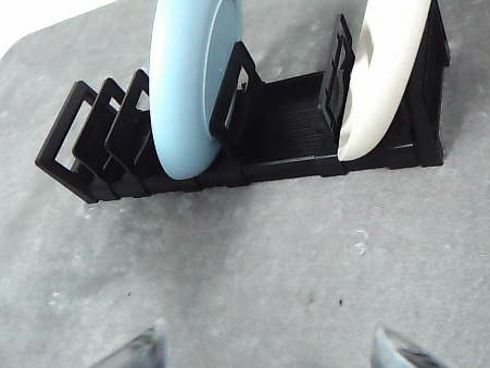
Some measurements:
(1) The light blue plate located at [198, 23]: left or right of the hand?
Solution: Left for the light blue plate located at [198, 23].
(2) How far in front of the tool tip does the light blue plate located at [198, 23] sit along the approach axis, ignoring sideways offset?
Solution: 25.9 centimetres forward.
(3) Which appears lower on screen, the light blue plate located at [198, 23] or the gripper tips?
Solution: The gripper tips are lower in the photo.
